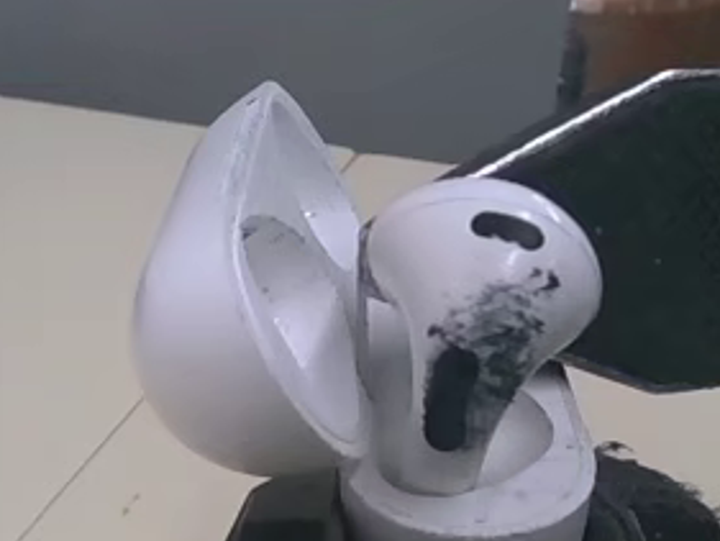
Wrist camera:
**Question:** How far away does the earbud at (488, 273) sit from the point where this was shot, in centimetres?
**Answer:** 7.0 cm from the camera.

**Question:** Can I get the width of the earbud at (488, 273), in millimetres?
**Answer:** 17 mm, roughly.

